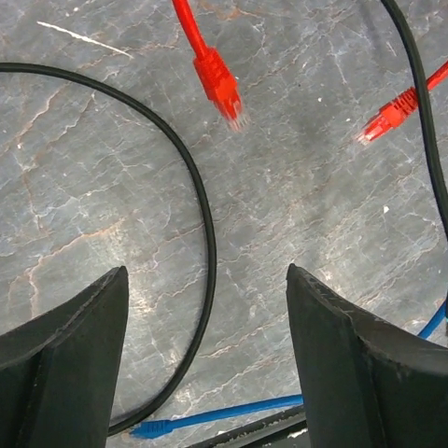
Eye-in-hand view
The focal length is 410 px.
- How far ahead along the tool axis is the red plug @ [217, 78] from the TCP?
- about 8.7 cm
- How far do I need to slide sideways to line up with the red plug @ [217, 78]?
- right by 0.4 cm
